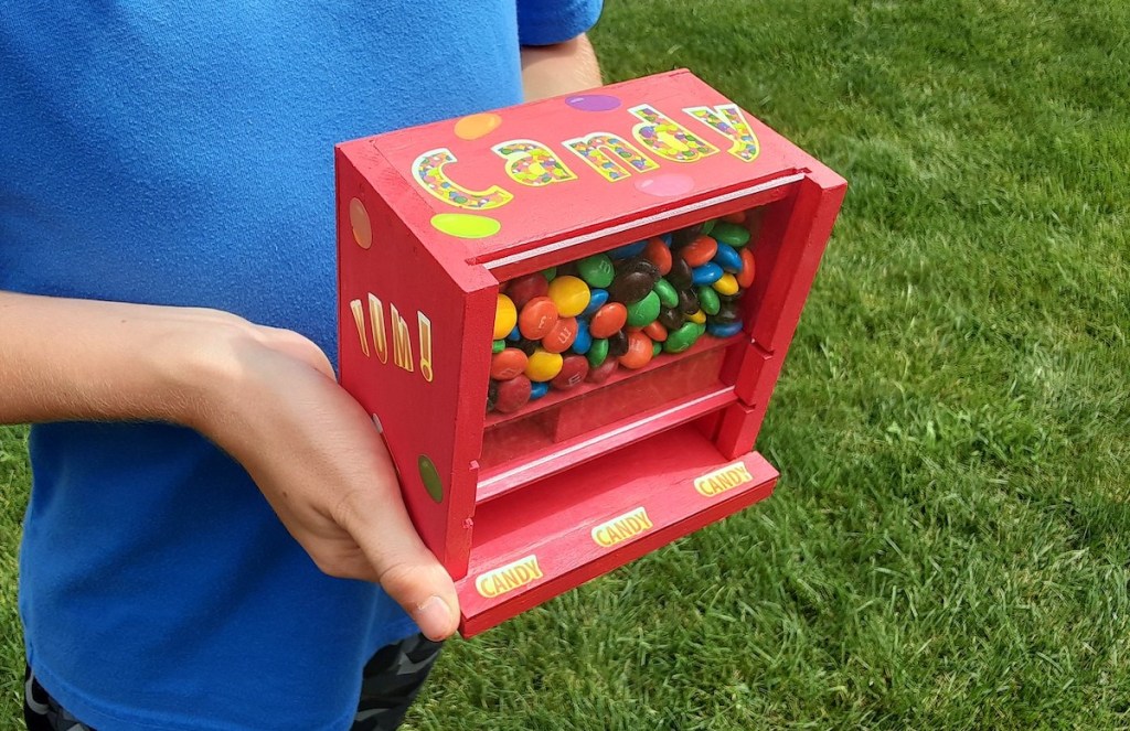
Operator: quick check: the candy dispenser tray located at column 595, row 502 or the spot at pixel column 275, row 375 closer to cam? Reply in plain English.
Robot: It looks like the spot at pixel column 275, row 375 is nearer.
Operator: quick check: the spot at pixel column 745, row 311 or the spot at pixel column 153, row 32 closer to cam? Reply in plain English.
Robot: It looks like the spot at pixel column 153, row 32 is nearer.
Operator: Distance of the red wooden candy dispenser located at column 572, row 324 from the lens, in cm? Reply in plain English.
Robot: Around 50.6 cm.
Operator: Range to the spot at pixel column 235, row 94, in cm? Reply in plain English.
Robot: That's 48.6 cm.
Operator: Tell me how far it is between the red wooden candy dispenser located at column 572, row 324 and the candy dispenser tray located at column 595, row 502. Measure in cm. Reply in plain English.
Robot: Straight line: 8.9 cm.
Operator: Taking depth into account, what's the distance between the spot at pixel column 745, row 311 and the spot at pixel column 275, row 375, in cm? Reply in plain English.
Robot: Roughly 17.5 cm in a straight line.
